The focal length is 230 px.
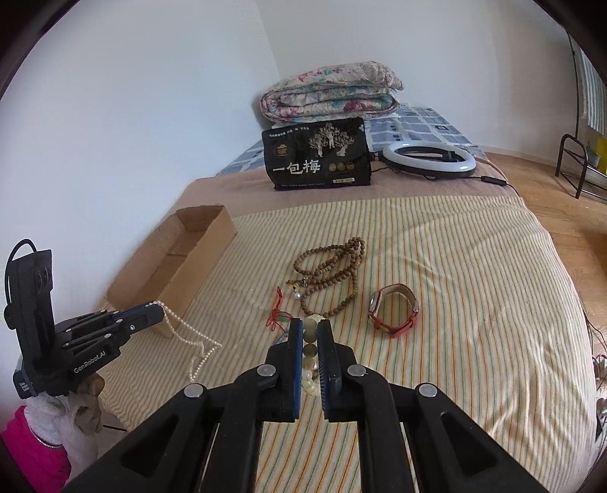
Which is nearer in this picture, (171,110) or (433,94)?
(171,110)

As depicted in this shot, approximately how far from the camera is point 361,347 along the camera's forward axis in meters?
0.234

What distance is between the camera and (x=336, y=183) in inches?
19.23

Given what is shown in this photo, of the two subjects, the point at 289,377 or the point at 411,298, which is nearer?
the point at 289,377

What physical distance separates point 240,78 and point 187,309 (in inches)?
46.85

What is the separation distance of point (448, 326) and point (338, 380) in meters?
0.215

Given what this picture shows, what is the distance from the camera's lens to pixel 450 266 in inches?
10.75

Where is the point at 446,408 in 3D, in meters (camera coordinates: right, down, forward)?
(0.041, 0.042, 0.049)

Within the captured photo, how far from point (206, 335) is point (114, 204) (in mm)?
504

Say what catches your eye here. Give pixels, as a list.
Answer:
- white pearl necklace (194, 339)
- ring light (429, 159)

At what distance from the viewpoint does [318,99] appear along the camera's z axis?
3.211 feet

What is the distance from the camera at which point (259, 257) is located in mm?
377

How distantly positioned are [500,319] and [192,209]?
0.565m

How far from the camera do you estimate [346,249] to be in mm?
328

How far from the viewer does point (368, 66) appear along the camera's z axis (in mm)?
783

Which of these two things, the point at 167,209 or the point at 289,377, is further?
the point at 167,209

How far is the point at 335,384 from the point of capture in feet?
0.222

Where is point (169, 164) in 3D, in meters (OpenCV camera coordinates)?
(-0.458, -0.334, 0.636)
